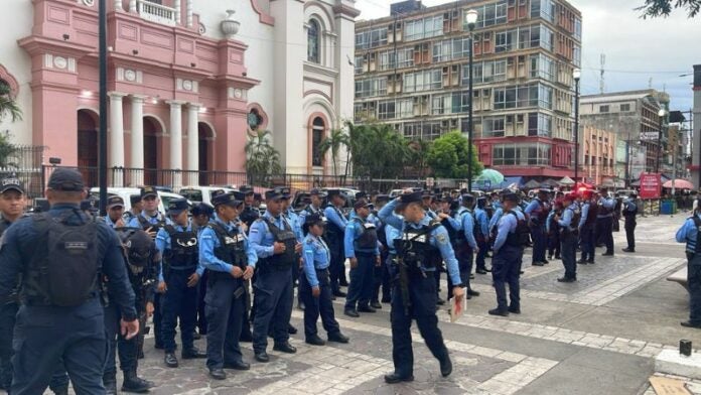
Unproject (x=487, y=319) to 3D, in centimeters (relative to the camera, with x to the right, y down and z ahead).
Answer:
(205, 182, 870)

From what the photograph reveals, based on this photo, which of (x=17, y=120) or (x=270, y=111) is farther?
(x=270, y=111)

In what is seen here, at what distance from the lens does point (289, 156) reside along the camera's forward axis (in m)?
30.6

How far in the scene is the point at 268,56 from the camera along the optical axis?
100 ft

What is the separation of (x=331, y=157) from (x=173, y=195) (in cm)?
2056

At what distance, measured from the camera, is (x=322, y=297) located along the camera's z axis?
24.2 feet

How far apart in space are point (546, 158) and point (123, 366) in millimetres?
54440

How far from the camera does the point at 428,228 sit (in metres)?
5.98

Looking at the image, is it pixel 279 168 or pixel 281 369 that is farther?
pixel 279 168

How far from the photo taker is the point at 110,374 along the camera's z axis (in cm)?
537

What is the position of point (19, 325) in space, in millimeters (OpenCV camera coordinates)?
(-2174, 844, 3840)

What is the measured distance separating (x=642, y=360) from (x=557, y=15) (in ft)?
184

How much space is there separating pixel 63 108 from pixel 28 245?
19.6m

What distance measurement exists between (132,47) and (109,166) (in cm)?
482

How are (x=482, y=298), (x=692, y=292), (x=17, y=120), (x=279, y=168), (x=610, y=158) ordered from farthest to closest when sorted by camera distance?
(x=610, y=158) → (x=279, y=168) → (x=17, y=120) → (x=482, y=298) → (x=692, y=292)

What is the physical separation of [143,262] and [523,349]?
180 inches

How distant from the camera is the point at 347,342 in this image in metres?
7.38

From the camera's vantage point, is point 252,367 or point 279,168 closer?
point 252,367

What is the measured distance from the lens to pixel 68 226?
12.6 ft

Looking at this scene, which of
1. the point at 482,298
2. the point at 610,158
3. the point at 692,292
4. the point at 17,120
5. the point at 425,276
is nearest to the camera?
the point at 425,276

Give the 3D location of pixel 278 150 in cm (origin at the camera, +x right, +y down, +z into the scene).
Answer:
(-378, -246, 3066)

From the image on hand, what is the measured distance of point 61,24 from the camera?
20906mm

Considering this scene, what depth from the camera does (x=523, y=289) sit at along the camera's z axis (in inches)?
444
